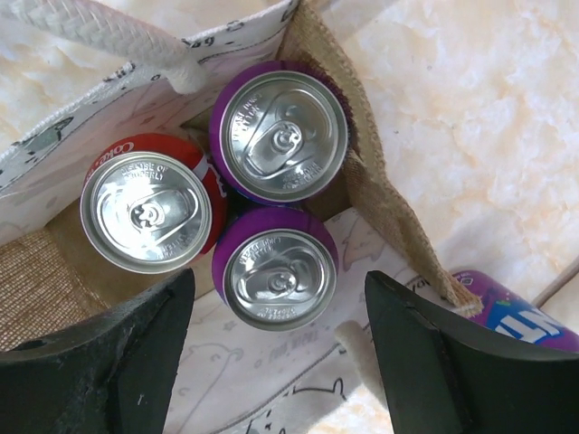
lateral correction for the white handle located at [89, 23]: left
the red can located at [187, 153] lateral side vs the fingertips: left
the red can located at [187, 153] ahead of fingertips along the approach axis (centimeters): 4
